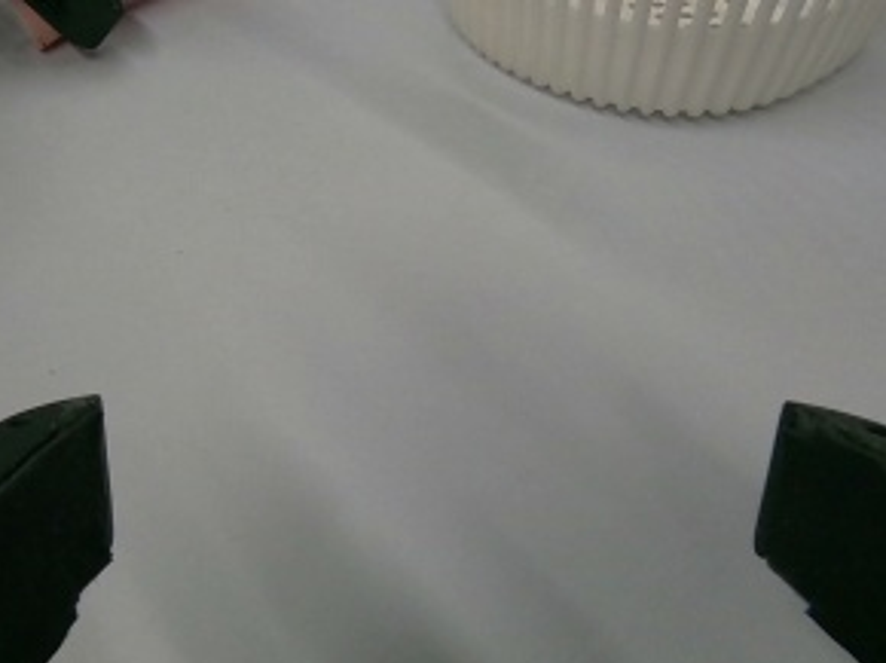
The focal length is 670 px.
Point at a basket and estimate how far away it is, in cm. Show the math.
Location: (664, 53)
Endpoints: (484, 58), (853, 58)
Apparent size = 853 - 484 = 369 px
Actual size ~ 11.3 cm
Distance from the camera = focal length * actual size / apparent size = 670 * 11.3 / 369 = 20.5 cm
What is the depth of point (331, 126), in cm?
23.1
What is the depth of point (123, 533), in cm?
15.5
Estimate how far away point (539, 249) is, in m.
0.187
